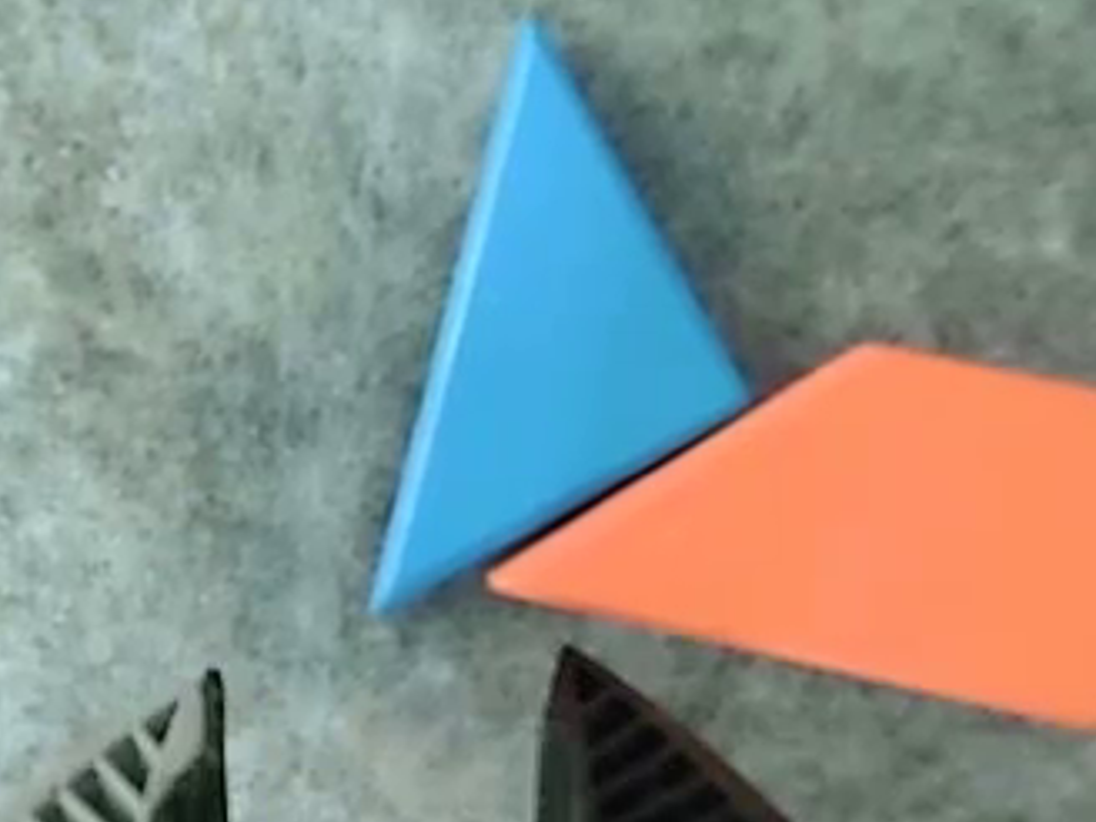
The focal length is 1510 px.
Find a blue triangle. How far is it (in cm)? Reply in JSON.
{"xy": [556, 329], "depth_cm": 11.4}
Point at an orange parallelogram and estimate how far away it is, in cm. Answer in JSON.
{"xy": [990, 532], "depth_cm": 11.2}
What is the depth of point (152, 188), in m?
0.122
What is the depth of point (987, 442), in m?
0.111
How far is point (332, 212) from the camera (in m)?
0.121
